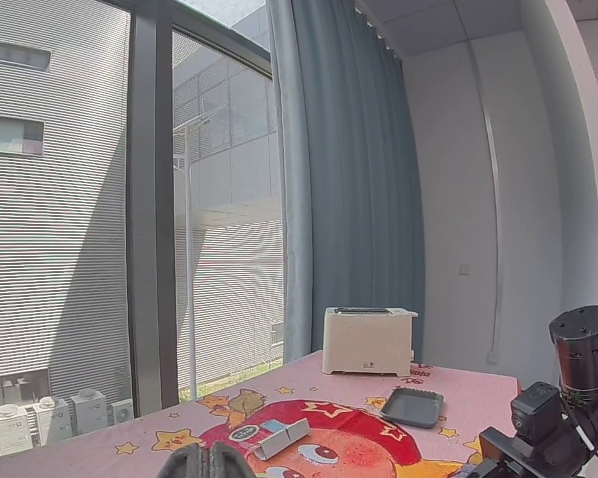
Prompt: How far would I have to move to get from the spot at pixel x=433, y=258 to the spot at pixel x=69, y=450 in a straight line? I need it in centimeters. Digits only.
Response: 291.4

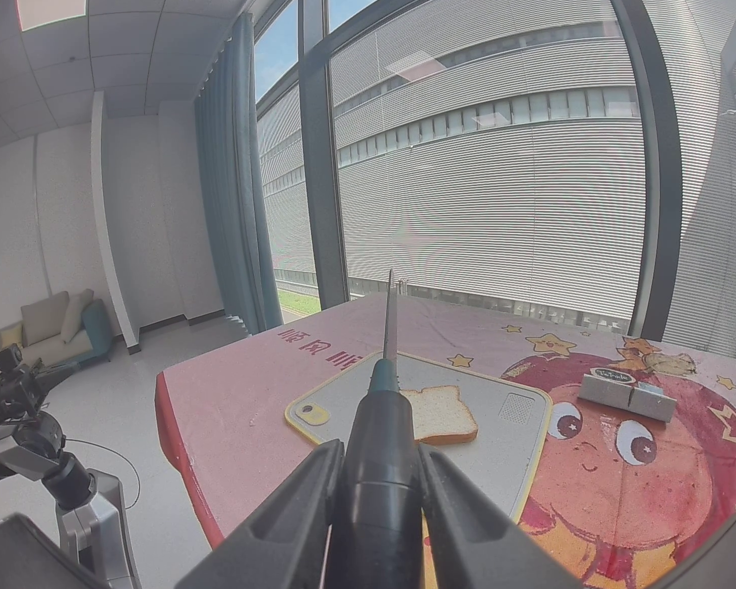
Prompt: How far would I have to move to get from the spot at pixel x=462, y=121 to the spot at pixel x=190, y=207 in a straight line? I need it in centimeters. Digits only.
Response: 304.8

